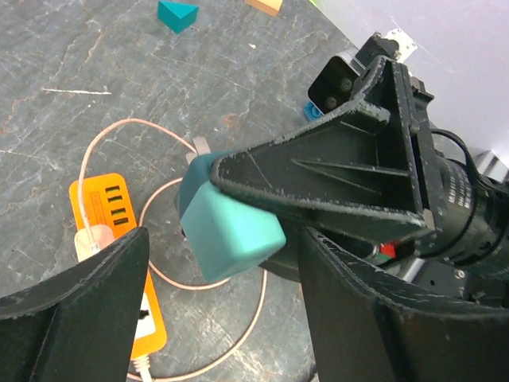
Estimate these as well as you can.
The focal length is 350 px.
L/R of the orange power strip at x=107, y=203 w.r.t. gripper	left
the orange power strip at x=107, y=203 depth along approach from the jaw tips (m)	0.11
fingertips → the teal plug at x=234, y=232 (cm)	2
